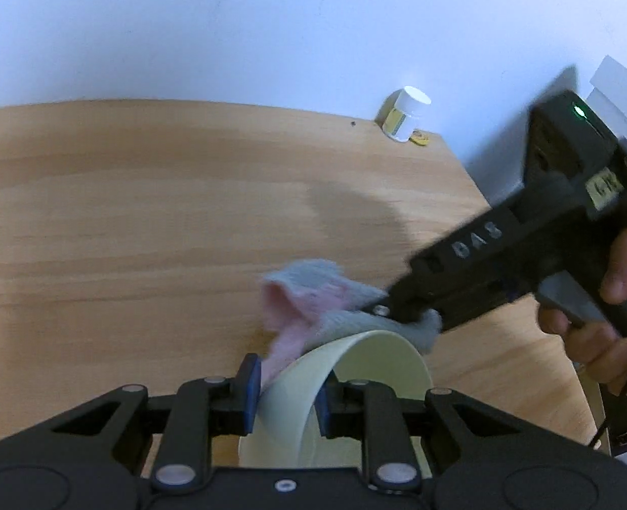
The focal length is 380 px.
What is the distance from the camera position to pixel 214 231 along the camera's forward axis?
303 millimetres

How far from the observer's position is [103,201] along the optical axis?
278mm

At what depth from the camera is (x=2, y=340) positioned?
7.24 inches

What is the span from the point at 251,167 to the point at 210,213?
0.08m

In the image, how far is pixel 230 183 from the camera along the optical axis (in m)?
0.34

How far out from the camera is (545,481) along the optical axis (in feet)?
0.16

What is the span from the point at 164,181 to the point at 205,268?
98 mm

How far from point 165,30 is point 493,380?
0.44 metres

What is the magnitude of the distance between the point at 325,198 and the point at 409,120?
0.19 m

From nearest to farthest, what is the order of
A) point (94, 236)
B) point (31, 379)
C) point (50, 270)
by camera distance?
point (31, 379) → point (50, 270) → point (94, 236)

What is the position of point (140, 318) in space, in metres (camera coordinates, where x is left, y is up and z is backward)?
(0.117, -0.043, -0.237)

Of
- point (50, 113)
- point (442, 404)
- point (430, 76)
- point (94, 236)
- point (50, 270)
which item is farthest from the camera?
point (430, 76)

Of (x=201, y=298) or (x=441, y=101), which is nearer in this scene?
(x=201, y=298)

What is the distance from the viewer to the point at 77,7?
225 mm

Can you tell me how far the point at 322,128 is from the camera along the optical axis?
451 millimetres

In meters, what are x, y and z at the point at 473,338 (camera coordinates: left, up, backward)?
(-0.157, -0.079, -0.339)

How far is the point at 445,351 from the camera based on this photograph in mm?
317

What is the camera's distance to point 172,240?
0.926ft

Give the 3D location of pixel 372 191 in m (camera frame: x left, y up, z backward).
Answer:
(-0.065, 0.069, -0.411)

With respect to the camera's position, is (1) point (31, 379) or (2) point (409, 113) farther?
(2) point (409, 113)

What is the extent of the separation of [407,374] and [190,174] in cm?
26.0

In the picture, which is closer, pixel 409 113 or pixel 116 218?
pixel 116 218

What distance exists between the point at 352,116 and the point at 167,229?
11.02 inches
